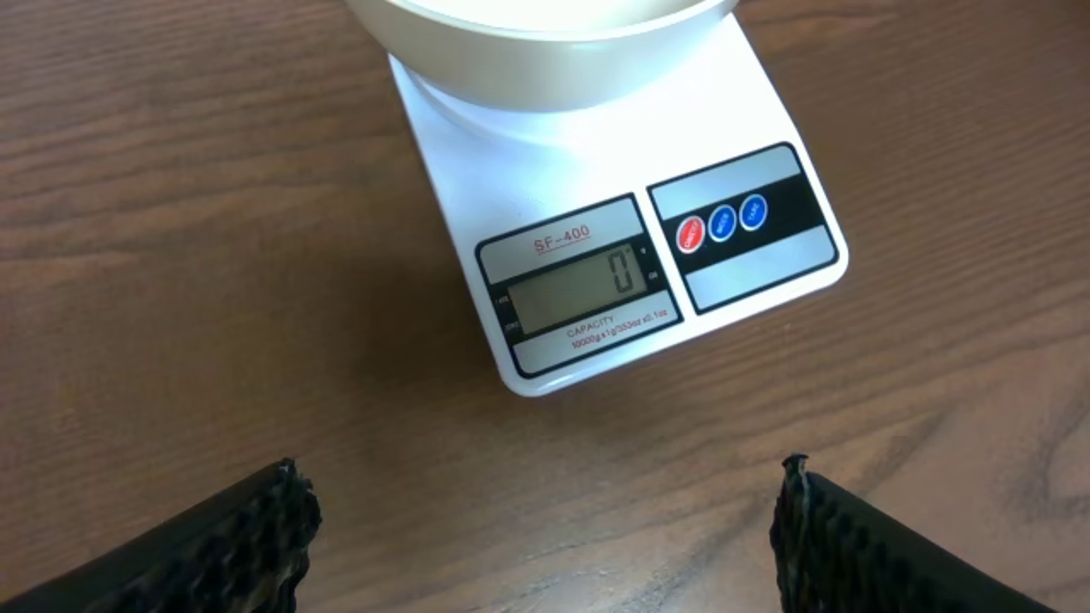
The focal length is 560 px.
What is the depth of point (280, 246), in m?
0.23
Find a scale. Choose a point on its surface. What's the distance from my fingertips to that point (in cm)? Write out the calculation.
Where the fingertips would meet: pixel (544, 503), depth ~ 9.5 cm
Scale: pixel (637, 211), depth ~ 22.2 cm
Ahead = object depth - fingertip depth = 22.2 - 9.5 = 12.7 cm
Right of the fingertips ~ 3.6 cm
Down from the fingertips ~ -7.2 cm
Distance = sqrt(ahead**2 + right**2 + down**2) = sqrt(12.7**2 + 3.6**2 + (-7.2)**2) = 15.0 cm
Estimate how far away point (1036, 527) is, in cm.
21.8
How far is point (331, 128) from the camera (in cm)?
24.5
